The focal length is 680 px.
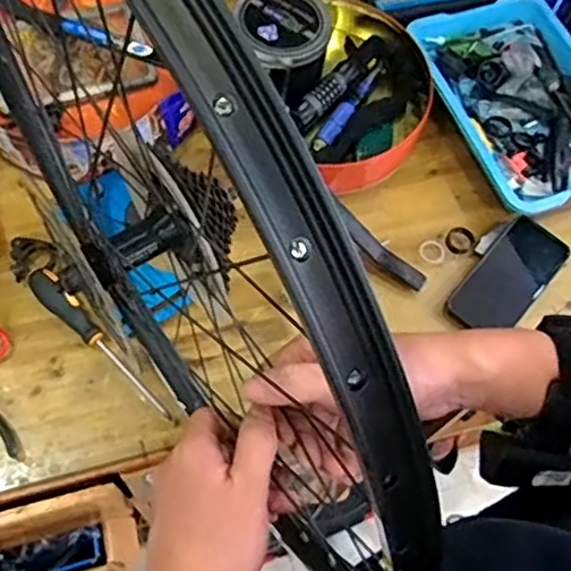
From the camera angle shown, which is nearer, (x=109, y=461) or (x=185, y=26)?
(x=185, y=26)

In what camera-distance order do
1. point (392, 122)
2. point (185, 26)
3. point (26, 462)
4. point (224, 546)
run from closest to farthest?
point (185, 26) → point (224, 546) → point (26, 462) → point (392, 122)

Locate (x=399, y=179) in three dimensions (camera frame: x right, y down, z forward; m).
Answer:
(0.147, -0.137, 0.878)

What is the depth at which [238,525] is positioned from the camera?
366 millimetres

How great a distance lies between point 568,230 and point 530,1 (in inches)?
13.98

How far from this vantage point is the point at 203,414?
0.422 m

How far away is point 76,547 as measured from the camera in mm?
887

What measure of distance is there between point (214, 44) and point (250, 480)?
244 mm

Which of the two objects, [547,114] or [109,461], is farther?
[547,114]

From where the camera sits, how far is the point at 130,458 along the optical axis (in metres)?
0.710

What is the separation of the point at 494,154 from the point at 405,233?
159 millimetres

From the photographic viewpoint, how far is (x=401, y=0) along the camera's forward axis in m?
0.950

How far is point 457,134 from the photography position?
910 mm

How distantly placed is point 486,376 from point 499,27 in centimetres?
74.0

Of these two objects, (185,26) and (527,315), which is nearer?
(185,26)

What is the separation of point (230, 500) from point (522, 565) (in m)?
0.156

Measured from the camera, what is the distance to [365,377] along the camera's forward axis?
24.8 cm

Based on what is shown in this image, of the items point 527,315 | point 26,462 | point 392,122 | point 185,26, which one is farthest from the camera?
point 392,122

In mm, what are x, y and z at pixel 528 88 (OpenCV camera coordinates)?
(330, -267, 923)

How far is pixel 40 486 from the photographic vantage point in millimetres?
695

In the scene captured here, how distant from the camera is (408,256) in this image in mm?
824

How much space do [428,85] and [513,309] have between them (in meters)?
0.326

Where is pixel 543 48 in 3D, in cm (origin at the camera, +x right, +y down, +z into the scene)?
(36.1, -33.3, 95.2)
